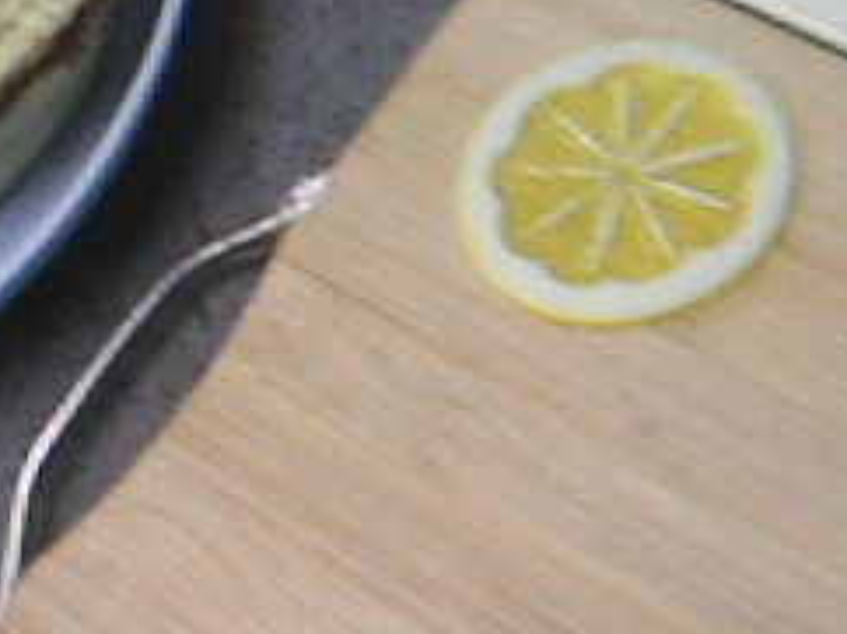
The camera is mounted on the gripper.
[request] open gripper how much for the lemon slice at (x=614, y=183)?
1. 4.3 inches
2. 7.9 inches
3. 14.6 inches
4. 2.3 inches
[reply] 4.
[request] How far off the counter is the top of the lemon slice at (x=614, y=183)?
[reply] 0.8 inches
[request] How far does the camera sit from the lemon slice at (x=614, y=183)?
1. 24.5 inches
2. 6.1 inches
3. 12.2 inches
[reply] 3.
